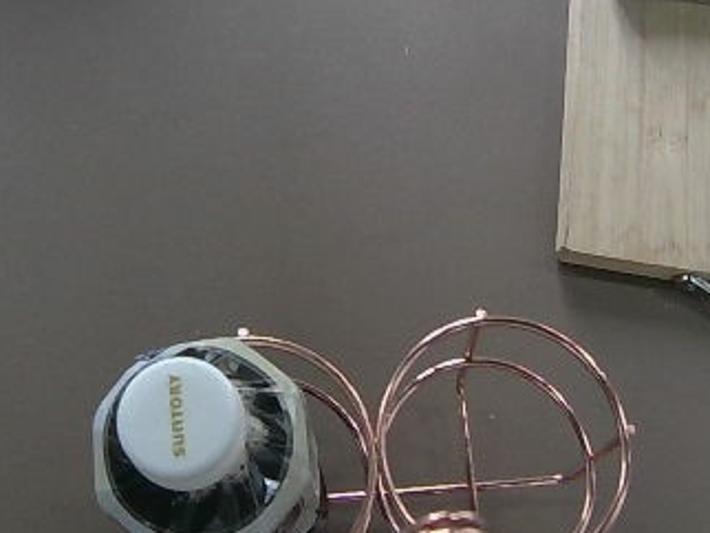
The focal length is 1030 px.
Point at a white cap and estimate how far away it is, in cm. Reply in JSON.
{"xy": [184, 419], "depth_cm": 29.7}
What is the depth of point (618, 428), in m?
0.475
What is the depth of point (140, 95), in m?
0.532
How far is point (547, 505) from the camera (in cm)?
46.0
